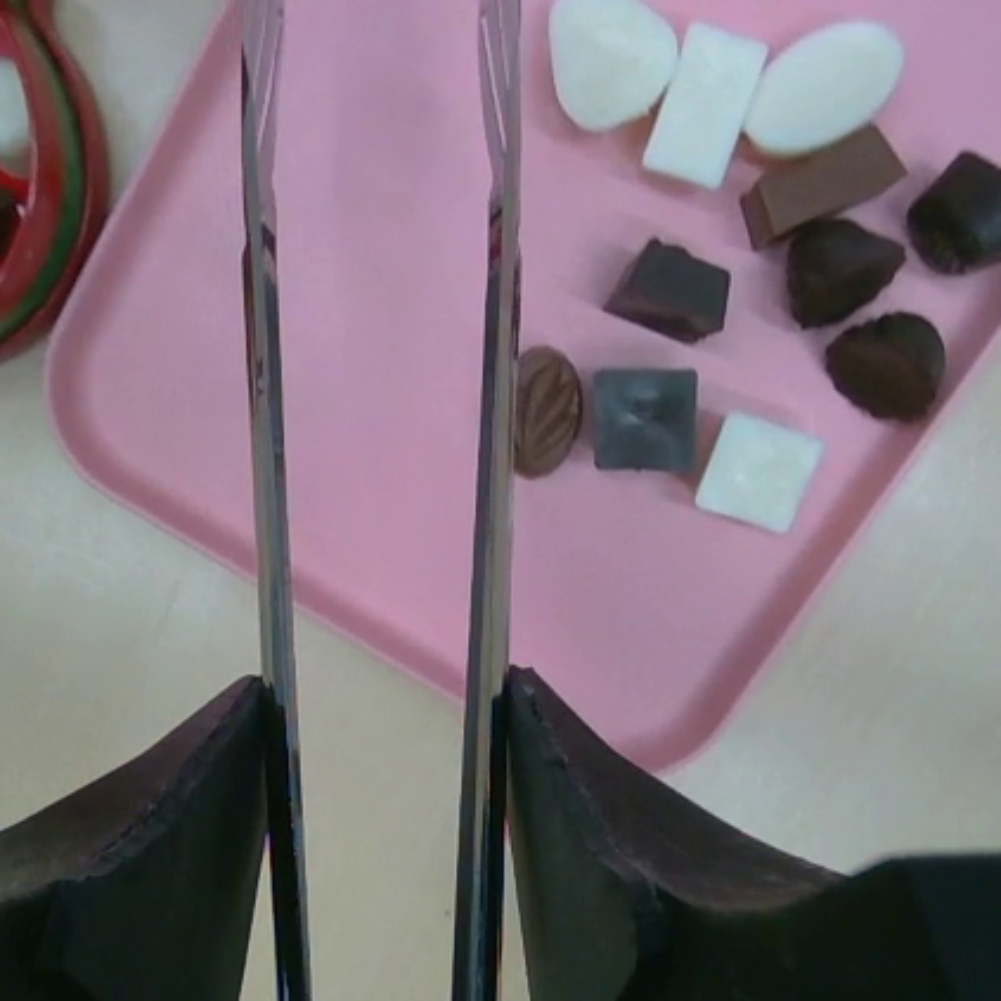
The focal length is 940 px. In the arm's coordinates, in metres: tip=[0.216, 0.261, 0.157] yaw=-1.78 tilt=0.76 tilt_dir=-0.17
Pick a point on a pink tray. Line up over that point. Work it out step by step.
Pink tray: at (656, 604)
Spot straight below the gripper: (424, 589)
Gap right in the picture ≈ 0.067 m
Gap up in the picture ≈ -0.005 m
Picture right, in the arm's axes = (cos(yaw), sin(yaw)) = (cos(-1.78), sin(-1.78)) = (-0.208, -0.978)
Picture up, in the arm's axes = (-sin(yaw), cos(yaw)) = (0.978, -0.208)
Move = gap right × picture right + gap up × picture up = 0.067 × (-0.208, -0.978) + (-0.005) × (0.978, -0.208) = (-0.019, -0.064) m
New position = tip + move = (0.216, 0.261) + (-0.019, -0.064) = (0.197, 0.197) m
Distance to move = √((-0.019)² + (-0.064)²) = 0.067 m
Lined up to begin with (within 0.02 m)? 0.067 ≥ 0.02, so no
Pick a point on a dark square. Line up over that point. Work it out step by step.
Dark square: at (644, 408)
Spot straight below the gripper: (424, 589)
Gap right in the picture ≈ 0.059 m
Gap up in the picture ≈ 0.049 m
Picture right, in the arm's axes = (cos(yaw), sin(yaw)) = (cos(-1.78), sin(-1.78)) = (-0.208, -0.978)
Picture up, in the arm's axes = (-sin(yaw), cos(yaw)) = (0.978, -0.208)
Move = gap right × picture right + gap up × picture up = 0.059 × (-0.208, -0.978) + 0.049 × (0.978, -0.208) = (0.036, -0.068) m
New position = tip + move = (0.216, 0.261) + (0.036, -0.068) = (0.252, 0.193) m
Distance to move = √(0.036² + (-0.068)²) = 0.077 m
Lined up to begin with (within 0.02 m)? 0.077 ≥ 0.02, so no
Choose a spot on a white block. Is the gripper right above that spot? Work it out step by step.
White block: at (708, 100)
Spot straight below the gripper: (424, 589)
Gap right in the picture ≈ 0.074 m
Gap up in the picture ≈ 0.124 m
Picture right, in the arm's axes = (cos(yaw), sin(yaw)) = (cos(-1.78), sin(-1.78)) = (-0.208, -0.978)
Picture up, in the arm's axes = (-sin(yaw), cos(yaw)) = (0.978, -0.208)
Move = gap right × picture right + gap up × picture up = 0.074 × (-0.208, -0.978) + 0.124 × (0.978, -0.208) = (0.106, -0.098) m
New position = tip + move = (0.216, 0.261) + (0.106, -0.098) = (0.322, 0.163) m
Distance to move = √(0.106² + (-0.098)²) = 0.144 m
Lined up (within 0.02 m)? 0.144 ≥ 0.02, so no
